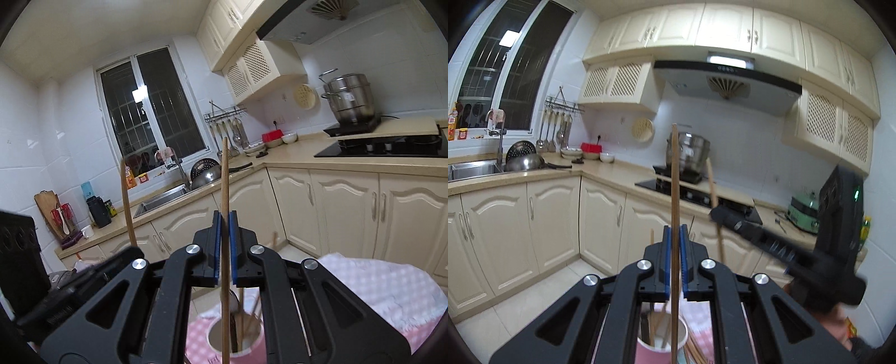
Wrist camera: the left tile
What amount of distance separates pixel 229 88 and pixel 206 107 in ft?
1.14

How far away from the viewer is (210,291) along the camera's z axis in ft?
3.69

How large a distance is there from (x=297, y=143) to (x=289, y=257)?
0.97 meters

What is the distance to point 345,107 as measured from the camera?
66.9 centimetres

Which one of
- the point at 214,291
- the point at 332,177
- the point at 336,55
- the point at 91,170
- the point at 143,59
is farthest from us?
the point at 143,59

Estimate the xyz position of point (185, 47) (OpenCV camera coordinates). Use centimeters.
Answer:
(-44.4, -135.7, 149.0)

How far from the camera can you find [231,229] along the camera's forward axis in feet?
0.32

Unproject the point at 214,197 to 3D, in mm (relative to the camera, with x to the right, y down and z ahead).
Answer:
(-69, 158, 1094)

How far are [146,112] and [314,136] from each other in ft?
5.17

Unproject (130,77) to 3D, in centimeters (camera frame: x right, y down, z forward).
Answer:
(-98.8, -98.9, 140.6)

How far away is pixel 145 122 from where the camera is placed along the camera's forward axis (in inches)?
59.33

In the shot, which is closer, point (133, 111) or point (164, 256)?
point (164, 256)

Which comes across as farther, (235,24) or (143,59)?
(143,59)

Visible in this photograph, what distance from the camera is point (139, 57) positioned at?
1407mm

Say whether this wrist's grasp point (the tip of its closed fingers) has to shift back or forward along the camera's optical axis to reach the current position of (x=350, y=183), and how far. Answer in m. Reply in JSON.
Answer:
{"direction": "forward", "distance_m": 0.486}

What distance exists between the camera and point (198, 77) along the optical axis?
1575mm

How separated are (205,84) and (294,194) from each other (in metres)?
1.35

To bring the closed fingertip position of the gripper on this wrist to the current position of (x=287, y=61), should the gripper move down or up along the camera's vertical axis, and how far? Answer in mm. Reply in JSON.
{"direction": "up", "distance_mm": 864}

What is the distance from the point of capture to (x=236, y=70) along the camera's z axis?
1.41 meters

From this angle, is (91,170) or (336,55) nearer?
(336,55)

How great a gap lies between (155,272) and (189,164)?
1602mm

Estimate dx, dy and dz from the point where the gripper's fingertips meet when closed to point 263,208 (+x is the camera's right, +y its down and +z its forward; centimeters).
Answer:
(27.5, 22.6, 110.3)

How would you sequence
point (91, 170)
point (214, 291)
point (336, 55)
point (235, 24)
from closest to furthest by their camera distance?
point (336, 55) → point (235, 24) → point (214, 291) → point (91, 170)

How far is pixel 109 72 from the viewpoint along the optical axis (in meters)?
1.31

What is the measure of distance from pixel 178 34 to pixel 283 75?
135.0 cm

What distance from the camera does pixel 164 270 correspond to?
6.1cm

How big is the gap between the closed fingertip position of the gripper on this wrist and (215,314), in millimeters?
322
